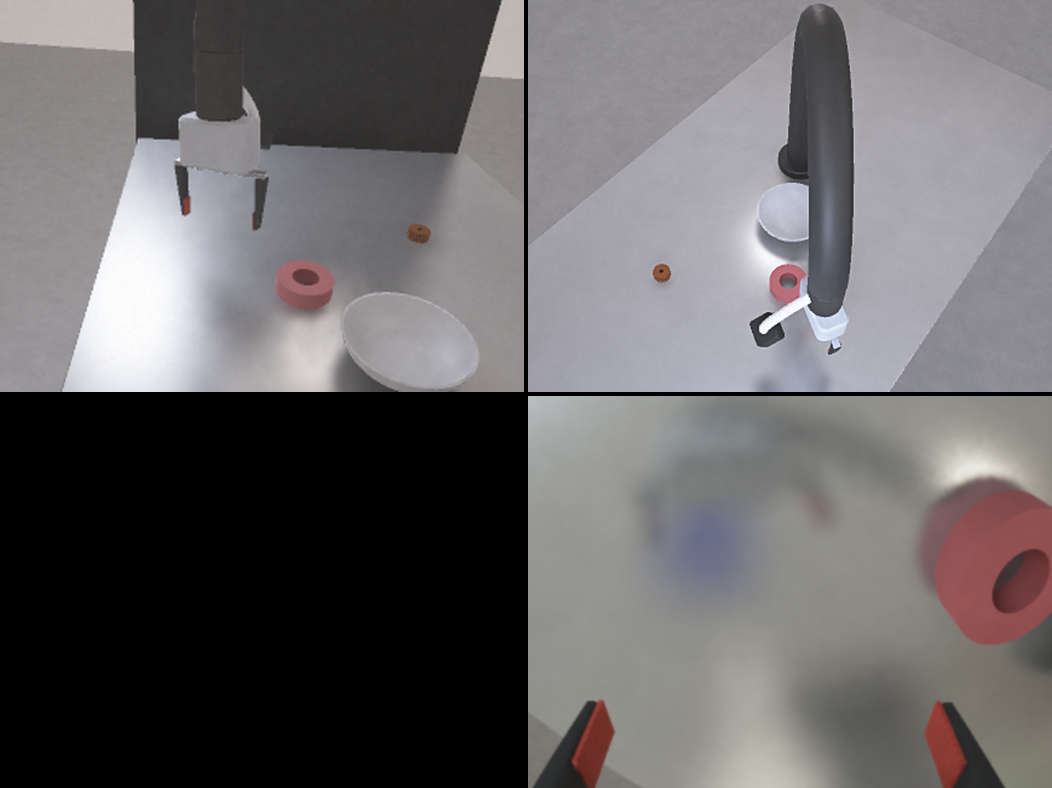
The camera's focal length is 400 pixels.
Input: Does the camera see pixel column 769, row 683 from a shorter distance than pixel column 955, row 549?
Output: No.
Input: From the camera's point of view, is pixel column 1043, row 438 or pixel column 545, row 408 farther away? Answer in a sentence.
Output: Of the pair pixel column 545, row 408 and pixel column 1043, row 438, the one farther out is pixel column 1043, row 438.
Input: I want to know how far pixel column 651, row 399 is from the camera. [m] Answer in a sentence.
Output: The camera sees pixel column 651, row 399 at a depth of 0.107 meters.
